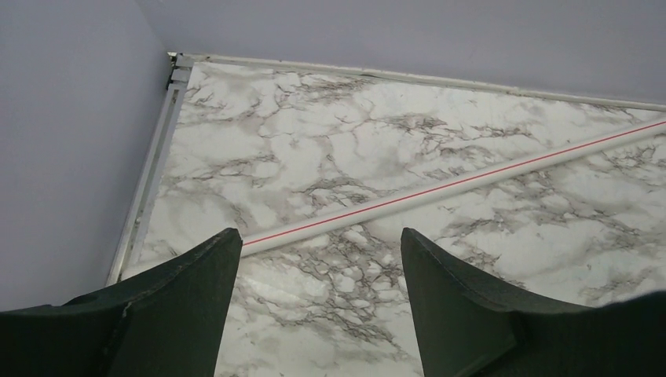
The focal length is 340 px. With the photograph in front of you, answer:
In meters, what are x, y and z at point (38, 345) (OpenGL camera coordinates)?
(-0.044, -0.022, -0.049)

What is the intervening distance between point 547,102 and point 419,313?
60.8cm

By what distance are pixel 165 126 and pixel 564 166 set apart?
0.652 metres

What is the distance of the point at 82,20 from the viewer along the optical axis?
1.343 ft

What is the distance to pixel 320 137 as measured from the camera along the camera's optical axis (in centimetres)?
54.4

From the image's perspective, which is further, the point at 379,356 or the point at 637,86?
the point at 637,86

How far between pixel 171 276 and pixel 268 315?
0.393m

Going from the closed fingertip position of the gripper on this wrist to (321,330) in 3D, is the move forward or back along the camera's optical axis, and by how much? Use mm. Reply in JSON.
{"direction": "forward", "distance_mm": 301}

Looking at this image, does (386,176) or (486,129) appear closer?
(386,176)

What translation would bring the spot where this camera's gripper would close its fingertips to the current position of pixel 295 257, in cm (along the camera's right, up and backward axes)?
(-5.0, -7.2, -33.1)

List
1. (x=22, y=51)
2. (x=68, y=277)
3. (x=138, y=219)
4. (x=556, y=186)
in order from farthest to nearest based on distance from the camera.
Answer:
(x=556, y=186)
(x=138, y=219)
(x=68, y=277)
(x=22, y=51)

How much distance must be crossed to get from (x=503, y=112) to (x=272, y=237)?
434mm

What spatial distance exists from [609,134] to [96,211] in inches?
31.84

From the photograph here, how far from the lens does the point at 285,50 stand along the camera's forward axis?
575mm

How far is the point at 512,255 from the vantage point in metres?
0.493

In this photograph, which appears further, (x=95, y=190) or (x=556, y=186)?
(x=556, y=186)

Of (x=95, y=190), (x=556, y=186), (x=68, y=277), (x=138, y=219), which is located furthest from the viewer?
(x=556, y=186)

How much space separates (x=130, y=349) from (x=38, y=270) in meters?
0.434

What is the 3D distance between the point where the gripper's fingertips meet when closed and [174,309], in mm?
72

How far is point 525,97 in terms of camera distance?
58.7 centimetres

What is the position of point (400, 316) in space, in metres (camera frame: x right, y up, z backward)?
(0.088, -0.168, -0.460)

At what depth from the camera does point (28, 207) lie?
1.189 ft

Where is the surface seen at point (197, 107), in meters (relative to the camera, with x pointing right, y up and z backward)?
(-0.227, 0.140, -0.555)

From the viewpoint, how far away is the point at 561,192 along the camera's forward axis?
530mm

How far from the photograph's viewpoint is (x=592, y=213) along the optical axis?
52.0 centimetres

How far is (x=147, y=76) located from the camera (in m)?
0.555

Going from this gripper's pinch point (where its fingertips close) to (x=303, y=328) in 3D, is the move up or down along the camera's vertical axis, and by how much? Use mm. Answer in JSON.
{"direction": "down", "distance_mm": 162}
